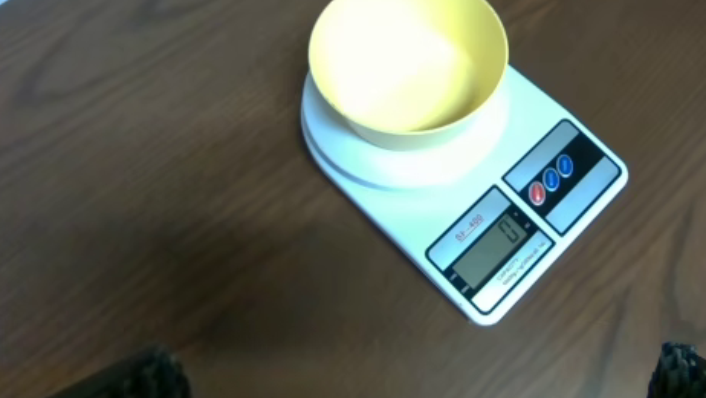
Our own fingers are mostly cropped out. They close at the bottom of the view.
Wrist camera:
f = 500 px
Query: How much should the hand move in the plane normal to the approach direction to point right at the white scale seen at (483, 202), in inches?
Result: right 1.6 / down 2.8
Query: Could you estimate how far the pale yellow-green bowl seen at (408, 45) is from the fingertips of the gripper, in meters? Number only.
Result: 0.279
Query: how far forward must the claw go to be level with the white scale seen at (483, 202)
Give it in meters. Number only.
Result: 0.222
